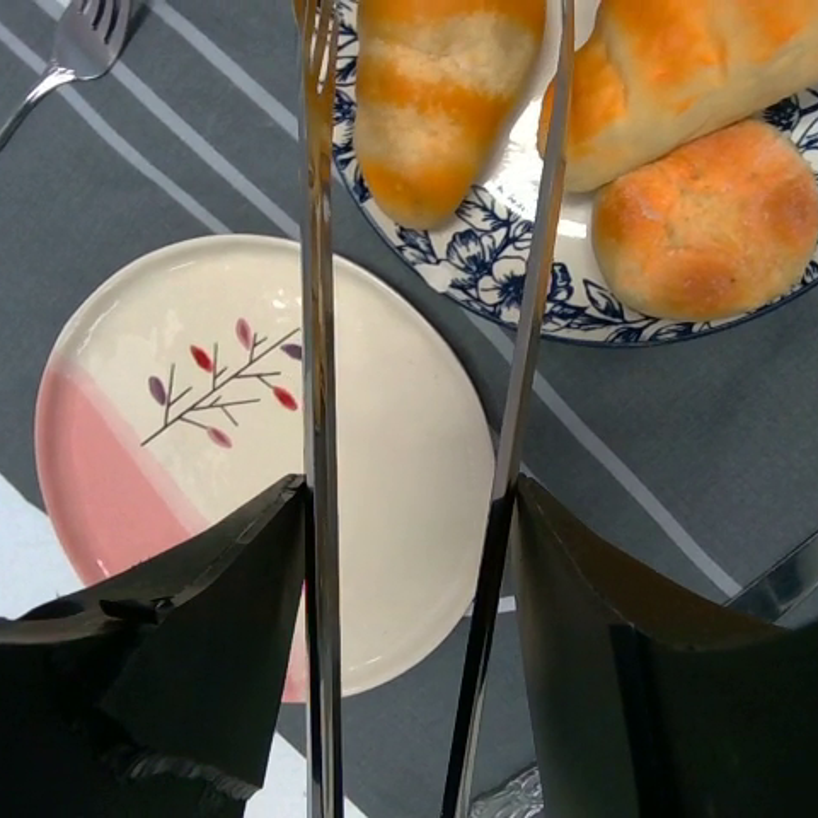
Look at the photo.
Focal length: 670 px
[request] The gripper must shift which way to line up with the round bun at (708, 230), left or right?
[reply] That's right.
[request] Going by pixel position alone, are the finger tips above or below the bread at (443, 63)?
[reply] In the image, the finger tips are below the bread at (443, 63).
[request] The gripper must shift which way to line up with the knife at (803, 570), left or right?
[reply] That's right.
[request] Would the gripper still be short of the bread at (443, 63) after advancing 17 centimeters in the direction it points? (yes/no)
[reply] No
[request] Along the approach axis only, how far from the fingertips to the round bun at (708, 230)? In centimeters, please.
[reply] The round bun at (708, 230) is 9.0 centimeters ahead.
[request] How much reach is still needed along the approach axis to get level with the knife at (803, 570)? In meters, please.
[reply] The knife at (803, 570) is 0.039 meters ahead.
